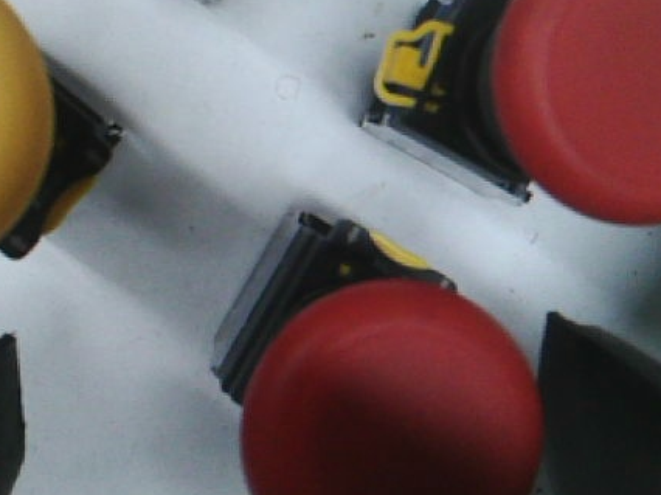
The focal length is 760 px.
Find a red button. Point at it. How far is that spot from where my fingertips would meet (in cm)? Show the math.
Where the fingertips would meet: at (276, 425), depth: about 11.6 cm
Red button: at (393, 418), depth: about 9.2 cm
Forward = object depth - fingertip depth = 9.2 - 11.6 = -2.4 cm
Right of the fingertips: about 1.4 cm
Down from the fingertips: about -0.8 cm
Total distance = sqrt(forward^2 + right^2 + down^2) = sqrt((-2.4)^2 + 1.4^2 + (-0.8)^2) = 2.9 cm
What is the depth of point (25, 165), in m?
0.087
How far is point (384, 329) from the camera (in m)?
0.092
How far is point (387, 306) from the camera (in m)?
0.093
